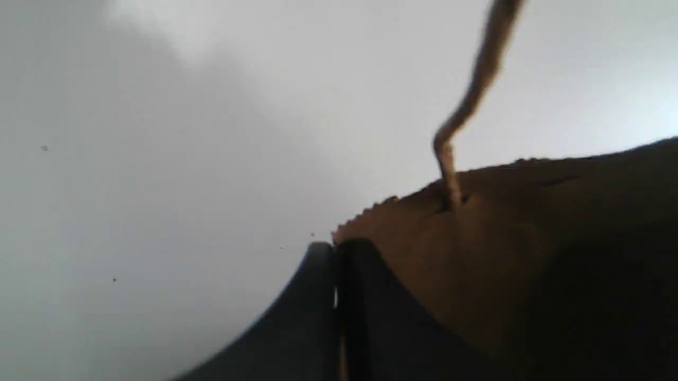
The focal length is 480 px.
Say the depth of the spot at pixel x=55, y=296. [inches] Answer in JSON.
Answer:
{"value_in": 10.2}
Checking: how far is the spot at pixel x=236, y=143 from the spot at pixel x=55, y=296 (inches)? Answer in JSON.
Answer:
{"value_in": 5.0}
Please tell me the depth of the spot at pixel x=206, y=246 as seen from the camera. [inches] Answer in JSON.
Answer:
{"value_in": 10.9}
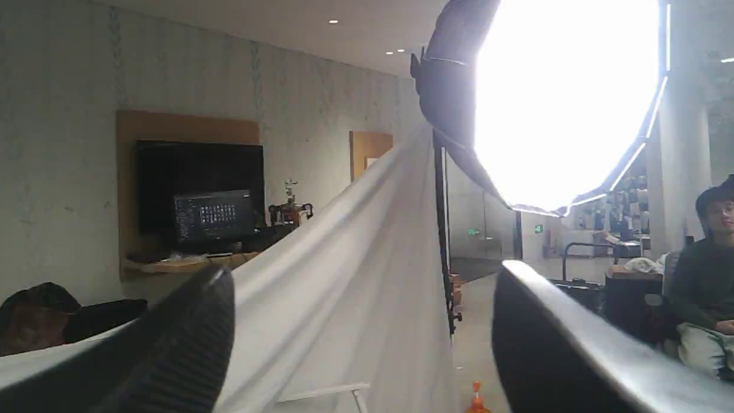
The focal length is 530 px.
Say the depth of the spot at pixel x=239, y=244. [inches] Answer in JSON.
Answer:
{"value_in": 159.6}
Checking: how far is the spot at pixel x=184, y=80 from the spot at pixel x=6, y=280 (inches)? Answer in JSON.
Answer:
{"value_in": 75.2}
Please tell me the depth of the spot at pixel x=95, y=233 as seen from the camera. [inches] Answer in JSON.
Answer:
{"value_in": 145.3}
